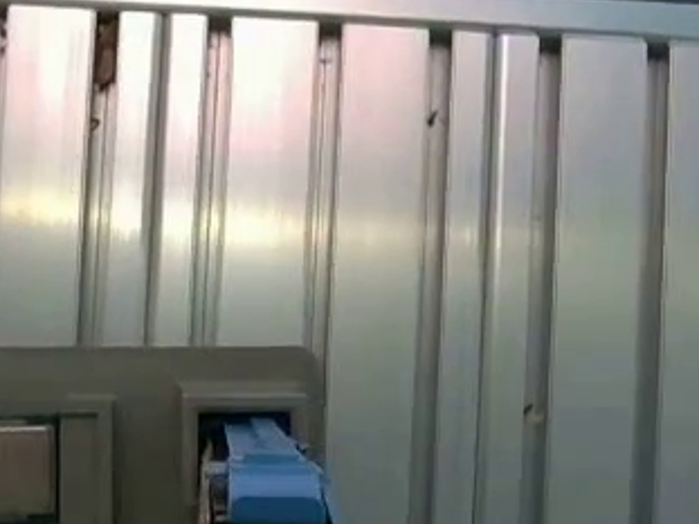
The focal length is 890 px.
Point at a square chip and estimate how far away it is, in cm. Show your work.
Pixel: (3, 473)
Edge pixels: (5, 421), (5, 522)
Size in pixels = 522 - 421 = 101 px
Physical size ≈ 3.3 cm
Distance from the camera = focal length · physical size / size in pixels = 890 · 3.3 / 101 = 29.1 cm
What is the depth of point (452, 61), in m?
0.320
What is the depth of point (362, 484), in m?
0.313
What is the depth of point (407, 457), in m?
0.314
